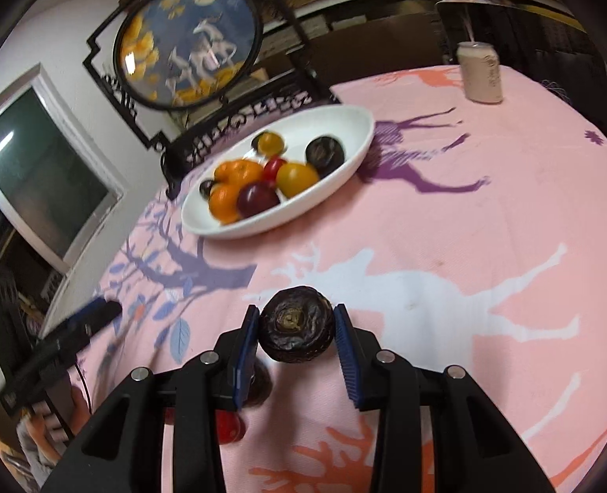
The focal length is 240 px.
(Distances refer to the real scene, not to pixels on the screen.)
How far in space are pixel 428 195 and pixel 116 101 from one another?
58.3 cm

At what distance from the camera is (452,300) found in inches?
4.67

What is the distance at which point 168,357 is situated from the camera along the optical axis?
17.9 centimetres

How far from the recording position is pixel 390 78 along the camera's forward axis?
398 mm

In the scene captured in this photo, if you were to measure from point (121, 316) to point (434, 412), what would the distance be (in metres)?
0.367

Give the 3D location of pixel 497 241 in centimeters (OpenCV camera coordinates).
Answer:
(12.9, -0.4, 12.2)

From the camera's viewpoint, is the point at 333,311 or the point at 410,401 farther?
the point at 333,311

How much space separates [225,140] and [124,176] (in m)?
1.014

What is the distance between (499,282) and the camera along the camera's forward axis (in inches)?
4.25

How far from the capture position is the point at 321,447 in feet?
0.315

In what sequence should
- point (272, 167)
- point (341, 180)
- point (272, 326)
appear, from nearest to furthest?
1. point (272, 326)
2. point (341, 180)
3. point (272, 167)

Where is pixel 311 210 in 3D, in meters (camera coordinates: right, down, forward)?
(0.008, -0.032, 0.220)

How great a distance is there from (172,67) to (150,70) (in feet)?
0.164

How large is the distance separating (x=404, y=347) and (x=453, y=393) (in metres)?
0.062

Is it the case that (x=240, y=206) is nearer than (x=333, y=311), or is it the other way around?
(x=333, y=311)

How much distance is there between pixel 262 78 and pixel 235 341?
122.8cm

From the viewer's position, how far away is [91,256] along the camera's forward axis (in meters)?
0.890

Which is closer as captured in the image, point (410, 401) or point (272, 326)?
point (410, 401)

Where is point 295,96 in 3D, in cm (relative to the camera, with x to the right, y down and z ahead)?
(-1.5, -29.8, 41.5)

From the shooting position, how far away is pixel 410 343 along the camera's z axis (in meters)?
0.116

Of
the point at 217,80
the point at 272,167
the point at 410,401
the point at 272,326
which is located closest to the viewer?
the point at 410,401

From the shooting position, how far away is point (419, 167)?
19.6cm

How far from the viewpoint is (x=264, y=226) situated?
0.194 metres
